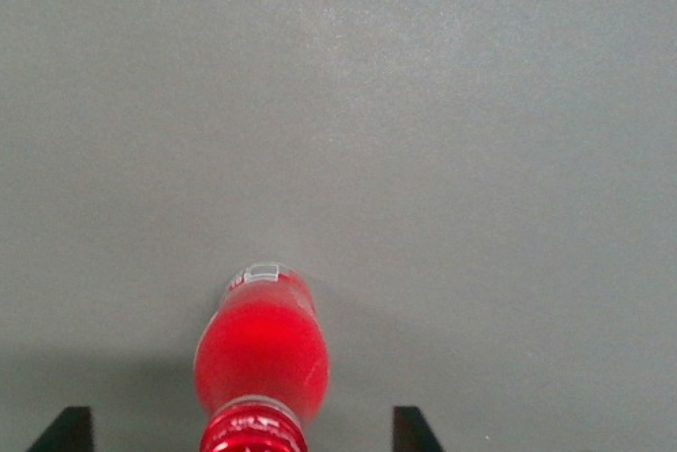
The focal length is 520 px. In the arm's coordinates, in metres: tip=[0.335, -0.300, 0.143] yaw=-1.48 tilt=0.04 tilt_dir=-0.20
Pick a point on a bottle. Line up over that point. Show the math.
Bottle: at (261, 363)
Spot straight below the gripper: (236, 417)
Gap right in the picture ≈ 0.007 m
Gap up in the picture ≈ 0.013 m
Picture right, in the arm's axes = (cos(yaw), sin(yaw)) = (cos(-1.48), sin(-1.48)) = (0.091, -0.996)
Picture up, in the arm's axes = (-sin(yaw), cos(yaw)) = (0.996, 0.091)
Move = gap right * picture right + gap up * picture up = 0.007 * (0.091, -0.996) + 0.013 * (0.996, 0.091) = (0.014, -0.006) m
Target = tip + move = (0.335, -0.300) + (0.014, -0.006) = (0.349, -0.306) m
Distance to move = sqrt(0.014^2 + (-0.006)^2) = 0.015 m
Lined up before the move (within 0.02 m)? 0.015 < 0.02, so yes
